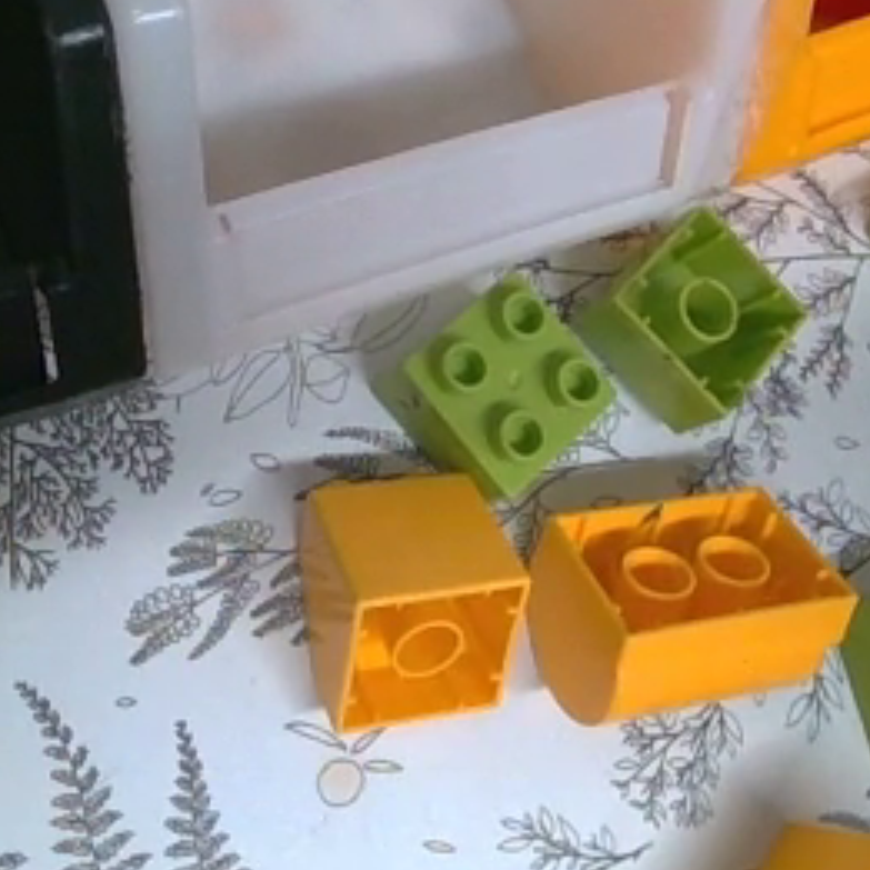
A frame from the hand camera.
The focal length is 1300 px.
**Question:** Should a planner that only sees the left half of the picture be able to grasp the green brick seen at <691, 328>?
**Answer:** no

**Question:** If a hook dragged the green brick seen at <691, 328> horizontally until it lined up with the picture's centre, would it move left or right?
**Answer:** left

